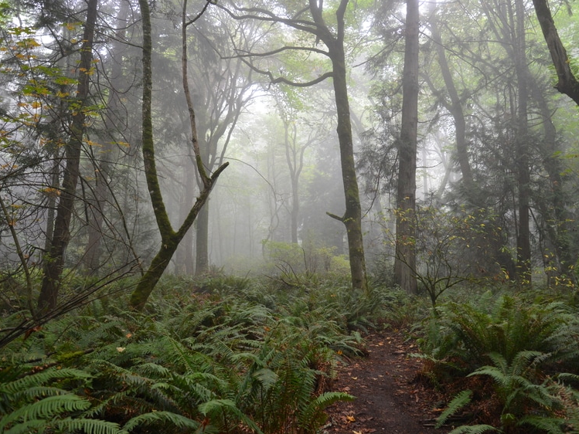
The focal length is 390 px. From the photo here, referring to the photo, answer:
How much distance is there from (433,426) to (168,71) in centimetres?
1563

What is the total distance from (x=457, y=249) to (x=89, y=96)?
13.3 m

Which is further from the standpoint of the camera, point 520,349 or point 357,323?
point 357,323

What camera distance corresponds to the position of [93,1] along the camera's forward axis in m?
7.53

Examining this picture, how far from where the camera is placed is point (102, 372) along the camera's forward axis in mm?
3269

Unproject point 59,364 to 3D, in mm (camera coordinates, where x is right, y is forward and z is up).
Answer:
(-1875, 3290, -1205)

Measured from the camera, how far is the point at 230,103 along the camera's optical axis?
18440 mm

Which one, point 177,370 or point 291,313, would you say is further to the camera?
point 291,313

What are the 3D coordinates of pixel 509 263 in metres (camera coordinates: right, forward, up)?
(7.34, 12.88, -1.56)

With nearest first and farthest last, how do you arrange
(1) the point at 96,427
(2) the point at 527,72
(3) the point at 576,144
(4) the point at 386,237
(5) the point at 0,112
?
(1) the point at 96,427 → (5) the point at 0,112 → (4) the point at 386,237 → (2) the point at 527,72 → (3) the point at 576,144

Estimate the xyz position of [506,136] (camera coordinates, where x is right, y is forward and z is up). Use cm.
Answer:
(795, 1404, 295)

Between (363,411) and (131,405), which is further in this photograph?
(363,411)

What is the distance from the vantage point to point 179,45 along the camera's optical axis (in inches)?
664

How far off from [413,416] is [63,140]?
690cm

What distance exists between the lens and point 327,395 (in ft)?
9.56

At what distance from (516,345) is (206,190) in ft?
14.1

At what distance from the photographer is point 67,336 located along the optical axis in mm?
4590

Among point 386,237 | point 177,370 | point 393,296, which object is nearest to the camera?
point 177,370

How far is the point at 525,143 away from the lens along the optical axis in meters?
13.4

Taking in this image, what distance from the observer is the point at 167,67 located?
15.6 meters

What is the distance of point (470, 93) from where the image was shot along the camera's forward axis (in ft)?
55.0

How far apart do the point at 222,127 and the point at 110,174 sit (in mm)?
10810

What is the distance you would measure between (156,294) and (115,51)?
37.8ft
